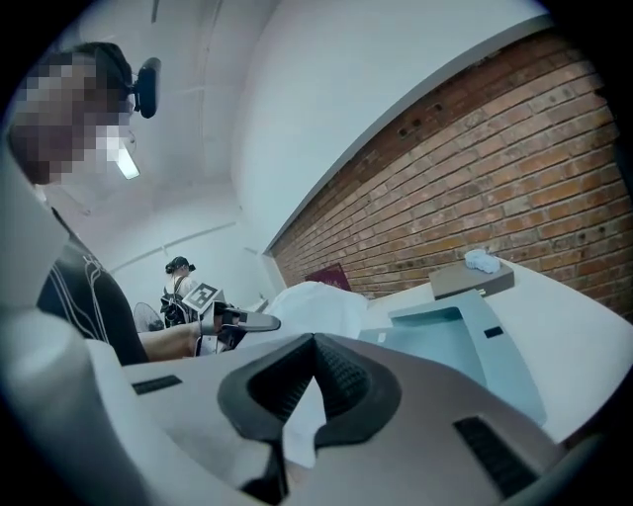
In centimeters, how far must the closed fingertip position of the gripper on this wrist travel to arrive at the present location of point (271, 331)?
19.3

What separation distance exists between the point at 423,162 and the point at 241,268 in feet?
7.946

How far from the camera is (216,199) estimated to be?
2.193 metres

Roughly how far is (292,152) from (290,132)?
140 millimetres

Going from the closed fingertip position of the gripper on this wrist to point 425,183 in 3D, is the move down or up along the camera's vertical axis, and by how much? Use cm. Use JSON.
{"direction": "up", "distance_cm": 35.3}

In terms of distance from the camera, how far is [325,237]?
117.4 centimetres

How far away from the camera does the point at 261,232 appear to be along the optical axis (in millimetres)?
1937

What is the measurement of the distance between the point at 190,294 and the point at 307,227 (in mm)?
1151

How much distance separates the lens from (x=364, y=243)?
0.896m

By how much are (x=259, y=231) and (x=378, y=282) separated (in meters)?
1.668

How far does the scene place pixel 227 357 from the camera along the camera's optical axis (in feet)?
0.211

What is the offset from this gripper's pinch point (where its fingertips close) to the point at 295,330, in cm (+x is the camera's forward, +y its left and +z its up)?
(15.3, 3.3, -9.1)

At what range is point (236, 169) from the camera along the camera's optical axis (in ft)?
6.359

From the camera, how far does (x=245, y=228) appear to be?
2346 millimetres

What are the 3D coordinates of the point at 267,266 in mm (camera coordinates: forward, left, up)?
(2325, 792, -204)

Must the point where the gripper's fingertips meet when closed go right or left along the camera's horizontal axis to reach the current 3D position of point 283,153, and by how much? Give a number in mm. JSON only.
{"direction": "left", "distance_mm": 242}

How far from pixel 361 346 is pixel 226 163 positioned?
296.7cm

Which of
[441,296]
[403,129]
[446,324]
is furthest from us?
[403,129]

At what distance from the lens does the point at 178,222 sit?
1.812 metres

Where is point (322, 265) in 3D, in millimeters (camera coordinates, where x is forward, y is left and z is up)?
(1341, -55, -106)

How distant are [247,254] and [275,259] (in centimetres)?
45.8

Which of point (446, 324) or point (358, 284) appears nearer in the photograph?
point (446, 324)

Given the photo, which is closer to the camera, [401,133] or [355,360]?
[355,360]

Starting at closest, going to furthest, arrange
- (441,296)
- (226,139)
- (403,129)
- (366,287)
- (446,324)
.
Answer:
1. (446,324)
2. (441,296)
3. (403,129)
4. (366,287)
5. (226,139)

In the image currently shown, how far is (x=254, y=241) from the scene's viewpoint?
2.358 meters

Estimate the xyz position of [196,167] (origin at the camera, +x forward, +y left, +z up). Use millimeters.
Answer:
(1799, 1921, 1377)

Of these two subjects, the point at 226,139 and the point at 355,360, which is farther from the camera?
the point at 226,139
